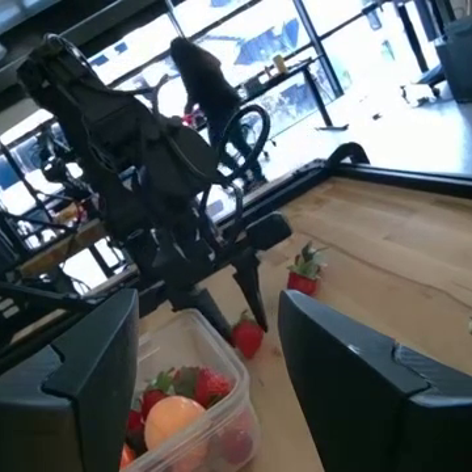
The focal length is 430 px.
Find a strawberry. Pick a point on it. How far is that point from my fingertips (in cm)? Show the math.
Where the fingertips would meet: pixel (220, 308), depth ≈ 10.9 cm
Strawberry: pixel (249, 333), depth ≈ 43.0 cm
Forward = object depth - fingertip depth = 43.0 - 10.9 = 32.1 cm
Right of the fingertips ≈ 6.1 cm
Down from the fingertips ≈ 8.0 cm
Distance = sqrt(forward^2 + right^2 + down^2) = sqrt(32.1^2 + 6.1^2 + 8.0^2) = 33.6 cm
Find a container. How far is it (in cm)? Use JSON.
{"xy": [214, 446], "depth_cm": 31.1}
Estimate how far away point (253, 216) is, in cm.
77.5
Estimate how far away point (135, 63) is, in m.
3.830
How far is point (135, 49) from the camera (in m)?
3.814
